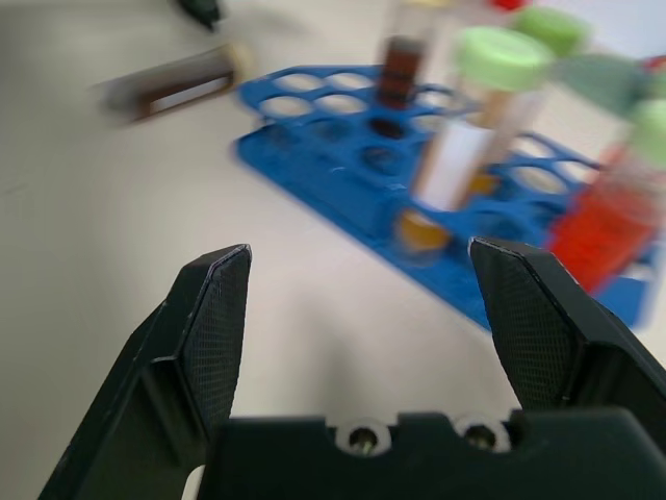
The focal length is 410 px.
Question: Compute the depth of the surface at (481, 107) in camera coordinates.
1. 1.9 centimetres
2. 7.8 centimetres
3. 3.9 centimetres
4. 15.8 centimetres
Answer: 4.

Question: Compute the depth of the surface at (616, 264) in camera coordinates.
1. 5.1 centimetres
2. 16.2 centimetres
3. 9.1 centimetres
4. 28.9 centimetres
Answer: 2.

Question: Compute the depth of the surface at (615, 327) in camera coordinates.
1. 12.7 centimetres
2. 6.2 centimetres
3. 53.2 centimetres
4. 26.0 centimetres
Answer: 2.

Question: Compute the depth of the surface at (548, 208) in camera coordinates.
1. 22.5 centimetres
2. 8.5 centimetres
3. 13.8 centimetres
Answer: 1.

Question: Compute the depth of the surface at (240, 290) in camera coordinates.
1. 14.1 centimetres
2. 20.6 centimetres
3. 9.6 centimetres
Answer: 3.

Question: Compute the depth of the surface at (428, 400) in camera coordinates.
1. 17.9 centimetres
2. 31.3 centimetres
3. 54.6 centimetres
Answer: 1.

